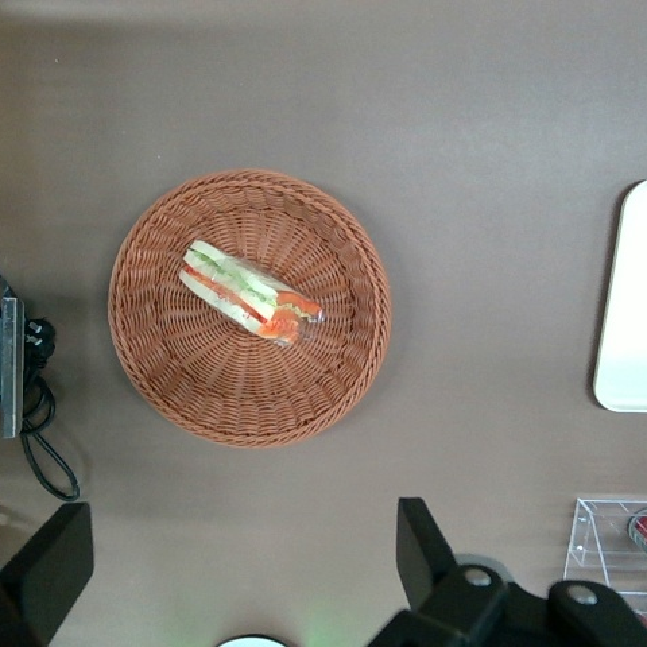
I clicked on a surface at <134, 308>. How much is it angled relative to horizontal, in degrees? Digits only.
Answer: 59
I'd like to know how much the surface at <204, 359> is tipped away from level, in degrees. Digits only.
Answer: 2
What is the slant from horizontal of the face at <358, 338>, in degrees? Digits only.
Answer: 51
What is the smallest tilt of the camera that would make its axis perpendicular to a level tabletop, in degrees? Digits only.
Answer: 13
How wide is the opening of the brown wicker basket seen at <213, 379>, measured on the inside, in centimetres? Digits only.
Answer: 27.5
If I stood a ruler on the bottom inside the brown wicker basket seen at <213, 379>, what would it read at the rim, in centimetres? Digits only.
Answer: 4.5
